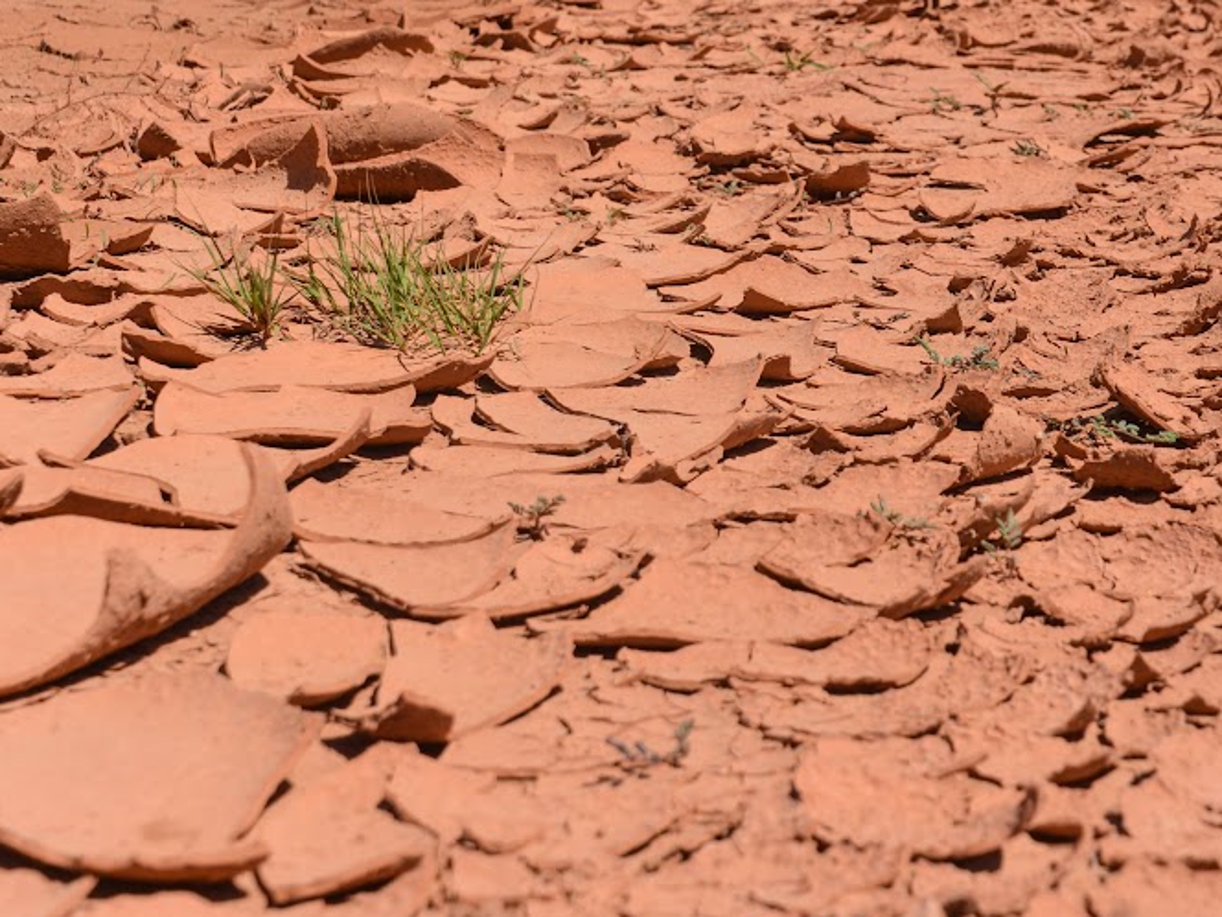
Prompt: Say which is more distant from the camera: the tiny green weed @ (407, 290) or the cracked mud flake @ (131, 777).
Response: the tiny green weed

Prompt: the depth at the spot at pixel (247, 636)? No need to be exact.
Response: 715 millimeters

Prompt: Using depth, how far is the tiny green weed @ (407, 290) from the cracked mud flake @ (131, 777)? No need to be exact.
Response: 348 millimeters

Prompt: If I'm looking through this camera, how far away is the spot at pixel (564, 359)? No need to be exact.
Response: 921 millimeters

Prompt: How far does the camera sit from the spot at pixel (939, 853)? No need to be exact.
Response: 637 millimeters

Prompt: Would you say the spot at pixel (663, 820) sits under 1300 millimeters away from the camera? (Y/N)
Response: Y

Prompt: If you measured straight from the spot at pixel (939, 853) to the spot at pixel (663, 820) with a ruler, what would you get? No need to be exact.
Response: 78 millimeters

